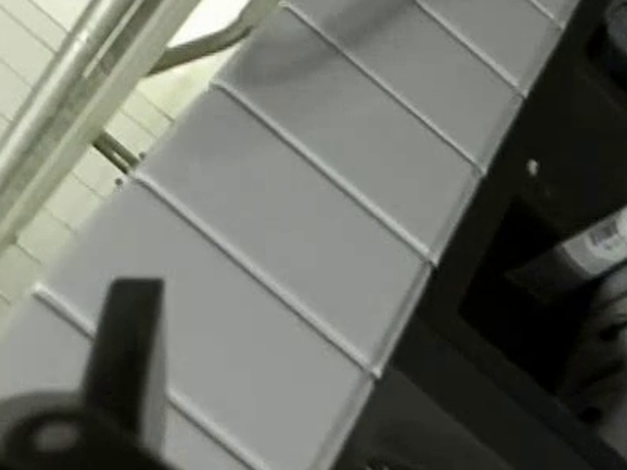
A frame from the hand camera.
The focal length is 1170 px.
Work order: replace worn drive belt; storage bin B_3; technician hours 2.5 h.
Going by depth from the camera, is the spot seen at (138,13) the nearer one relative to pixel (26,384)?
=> No.
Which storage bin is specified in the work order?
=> The work order specifies storage bin B_3.
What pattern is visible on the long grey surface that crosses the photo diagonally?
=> Evenly spaced raised ridges
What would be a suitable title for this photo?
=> Tilted View of a Ribbed Grey Surface
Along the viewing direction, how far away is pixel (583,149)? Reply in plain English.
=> Seen from the camera, pixel (583,149) lies at a depth of 84 cm.
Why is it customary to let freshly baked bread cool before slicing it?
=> Cooling allows the crumb to set, so that the bread slices cleanly and does not become gummy.
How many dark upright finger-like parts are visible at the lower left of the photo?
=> There is one dark upright finger-like part.
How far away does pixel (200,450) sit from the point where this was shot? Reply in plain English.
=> In this image, the depth of pixel (200,450) is roughly 47 cm.
